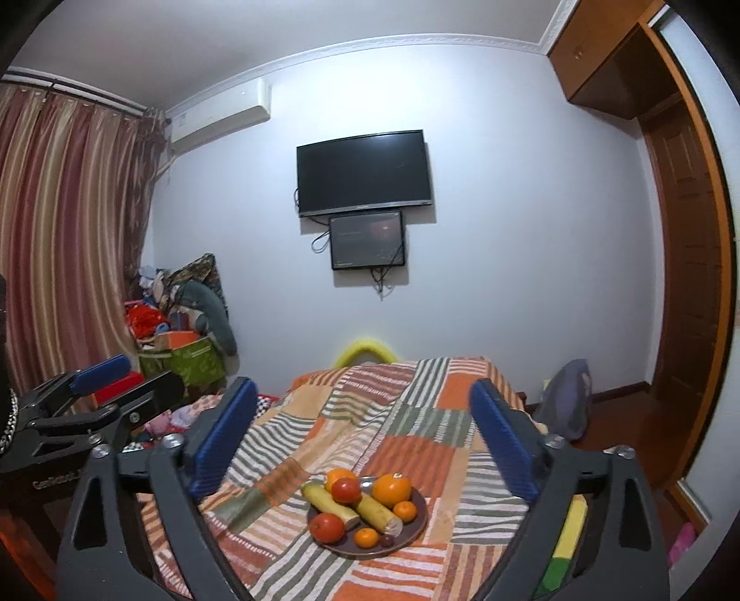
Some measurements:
### Find the depth of the spot at (216, 354).
1.66 m, roughly.

### From where the camera is, is the spot at (243, 371) the more distant one compared to the spot at (360, 156)?
yes

### Checking: how far is the spot at (382, 191) from my camera right now?
Roughly 1.39 m from the viewpoint.

### Find the distance between the spot at (544, 383) and the camera.
The camera is 1.42 m from the spot at (544, 383).

### How do the spot at (203, 194) and the spot at (535, 300) compare, which is closer to the camera?
It looks like the spot at (535, 300) is nearer.

